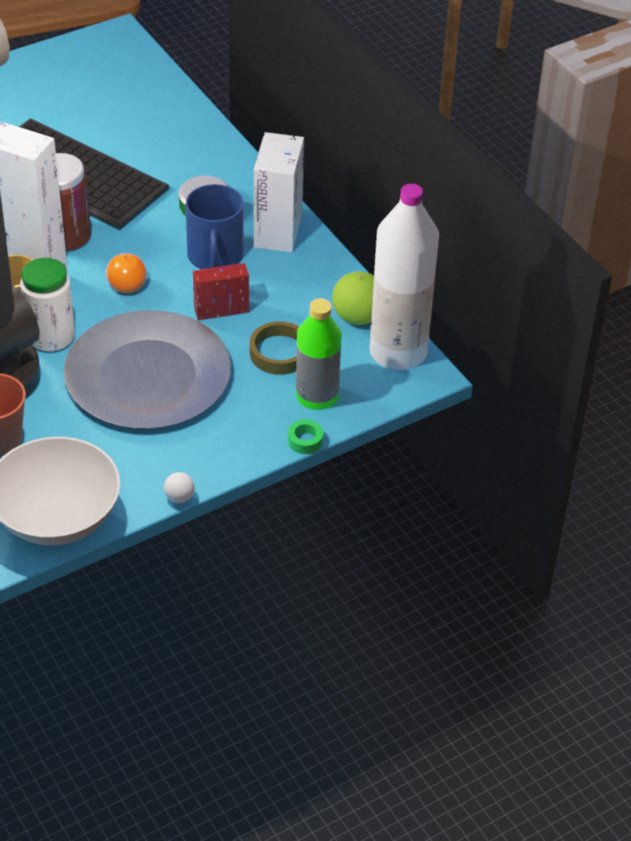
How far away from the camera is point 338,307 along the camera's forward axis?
2722 mm

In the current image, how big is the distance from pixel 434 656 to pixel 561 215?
94.7cm

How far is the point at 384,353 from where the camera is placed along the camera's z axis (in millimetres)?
2679

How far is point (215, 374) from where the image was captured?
8.733 feet

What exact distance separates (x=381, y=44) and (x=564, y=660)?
186.0cm

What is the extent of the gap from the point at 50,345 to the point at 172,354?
0.599 feet

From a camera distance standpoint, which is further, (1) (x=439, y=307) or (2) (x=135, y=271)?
(1) (x=439, y=307)

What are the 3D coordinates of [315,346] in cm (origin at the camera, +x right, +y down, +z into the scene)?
(0.1, -10.4, 254.2)

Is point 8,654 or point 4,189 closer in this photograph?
point 4,189

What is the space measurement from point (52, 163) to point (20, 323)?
25.7 centimetres

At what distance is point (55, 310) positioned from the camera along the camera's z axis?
2640mm

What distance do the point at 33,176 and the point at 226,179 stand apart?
0.46m

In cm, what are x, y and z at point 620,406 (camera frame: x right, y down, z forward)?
(60.9, -2.7, 357.1)

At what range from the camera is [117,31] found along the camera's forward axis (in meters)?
3.27

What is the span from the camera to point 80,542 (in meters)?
2.45

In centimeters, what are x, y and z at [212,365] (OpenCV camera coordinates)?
(-15.4, -8.2, 267.5)

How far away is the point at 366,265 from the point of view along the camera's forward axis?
3.34 m

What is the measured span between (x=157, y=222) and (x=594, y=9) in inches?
51.32

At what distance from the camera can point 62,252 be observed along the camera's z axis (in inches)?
109.29

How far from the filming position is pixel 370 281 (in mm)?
2718
